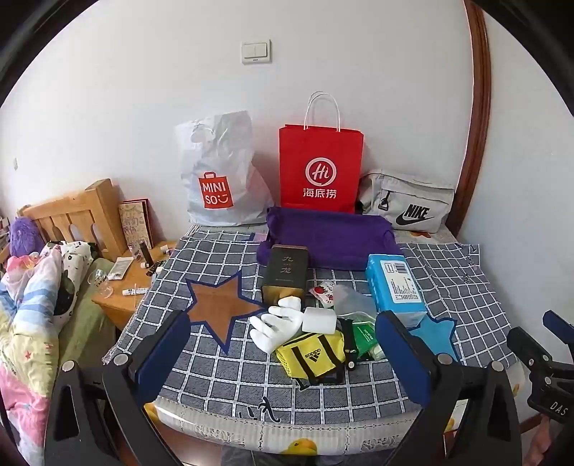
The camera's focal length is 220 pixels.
point (379, 153) camera depth	641mm
additional distance point (203, 168) beyond point (188, 359)	185mm
point (283, 243) observed depth	565mm
